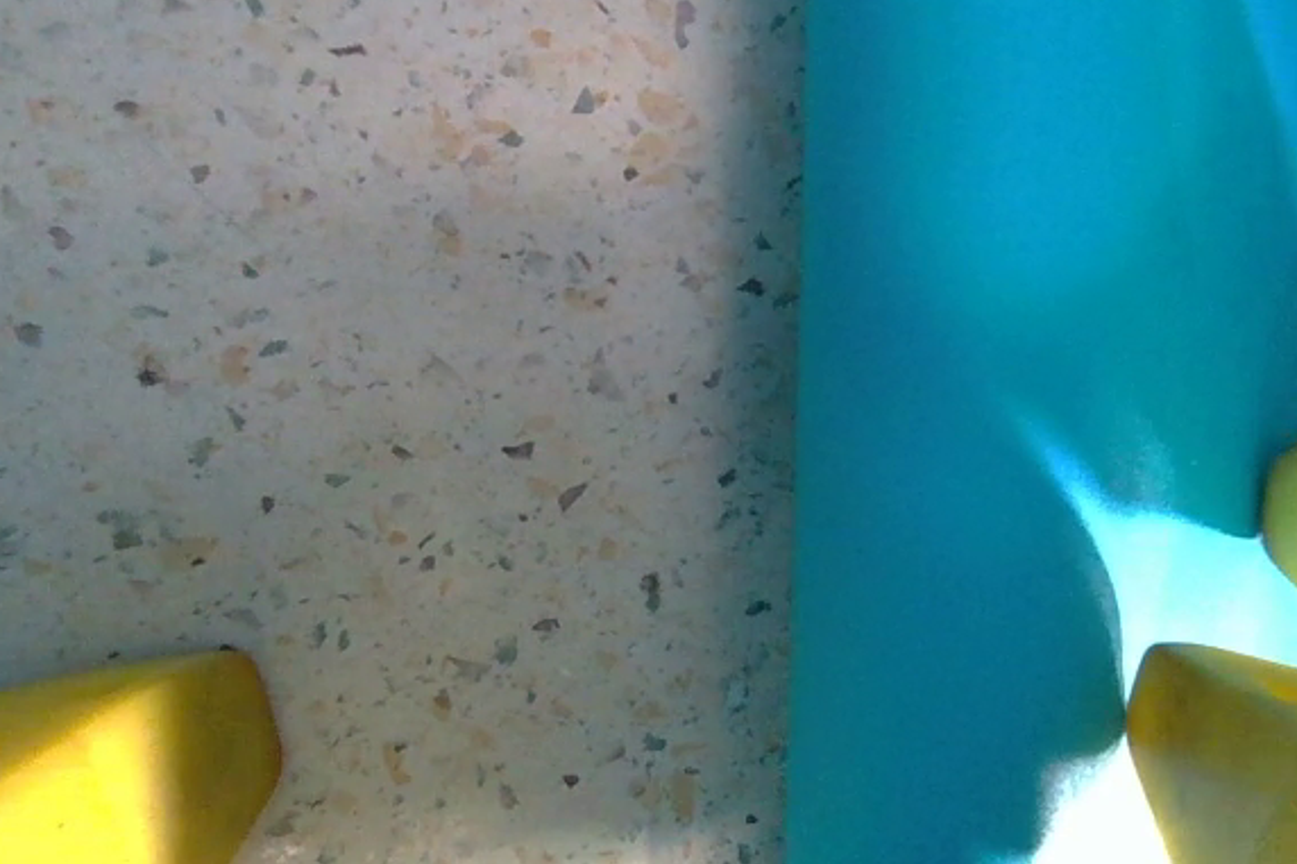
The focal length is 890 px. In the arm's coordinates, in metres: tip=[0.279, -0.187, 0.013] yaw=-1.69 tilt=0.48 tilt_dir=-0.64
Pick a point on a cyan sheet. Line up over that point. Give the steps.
Cyan sheet: pixel (1098, 41)
Spot straight below the gripper: (669, 660)
Error right in the image ~ 0.048 m
Error up in the image ~ 0.070 m
Image right, in the arm's axes = (cos(yaw), sin(yaw)) = (cos(-1.69), sin(-1.69)) = (-0.119, -0.993)
Image up, in the arm's axes = (-sin(yaw), cos(yaw)) = (0.993, -0.119)
Move = error right * image right + error up * image up = 0.048 * (-0.119, -0.993) + 0.070 * (0.993, -0.119) = (0.064, -0.056) m
Goal = tip + move = (0.279, -0.187) + (0.064, -0.056) = (0.343, -0.243) m
Length of the move = sqrt(0.064**2 + (-0.056)**2) = 0.085 m
Lined up before the move (within 0.02 m)? 0.085 >= 0.02, so no
